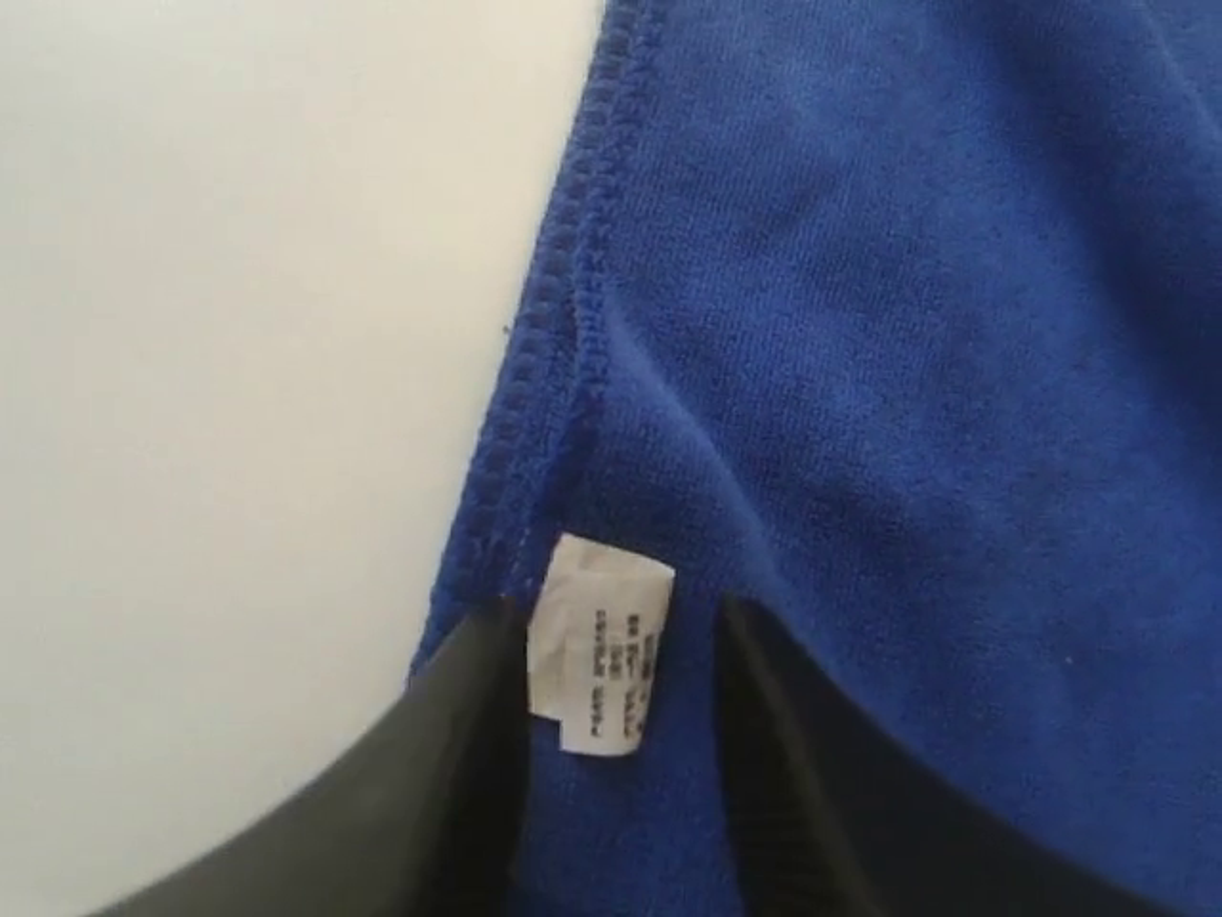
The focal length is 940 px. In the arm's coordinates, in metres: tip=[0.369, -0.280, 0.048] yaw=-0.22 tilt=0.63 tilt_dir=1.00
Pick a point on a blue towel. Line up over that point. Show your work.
Blue towel: pixel (867, 339)
Where the gripper would land: (607, 665)
Error right in the image ≈ 0.044 m
Error up in the image ≈ 0.051 m
Image right, in the arm's axes = (cos(yaw), sin(yaw)) = (cos(-0.22), sin(-0.22)) = (0.976, -0.218)
Image up, in the arm's axes = (-sin(yaw), cos(yaw)) = (0.218, 0.976)
Move = error right × image right + error up × image up = 0.044 × (0.976, -0.218) + 0.051 × (0.218, 0.976) = (0.054, 0.040) m
Target = tip + move = (0.369, -0.280) + (0.054, 0.040) = (0.423, -0.240) m
Length of the move = √(0.054² + 0.040²) = 0.067 m
Lined up before moving (within 0.02 m)? 0.067 ≥ 0.02, so no
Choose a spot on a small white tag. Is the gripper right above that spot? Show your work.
Small white tag: pixel (604, 600)
Where the gripper would land: (607, 665)
Error right in the image ≈ 0.000 m
Error up in the image ≈ 0.009 m
Image right, in the arm's axes = (cos(yaw), sin(yaw)) = (cos(-0.22), sin(-0.22)) = (0.976, -0.218)
Image up, in the arm's axes = (-sin(yaw), cos(yaw)) = (0.218, 0.976)
Move = error right × image right + error up × image up = 0.000 × (0.976, -0.218) + 0.009 × (0.218, 0.976) = (0.002, 0.009) m
Target = tip + move = (0.369, -0.280) + (0.002, 0.009) = (0.371, -0.271) m
Length of the move = √(0.002² + 0.009²) = 0.009 m
Lined up (within 0.02 m)? 0.009 < 0.02, so yes
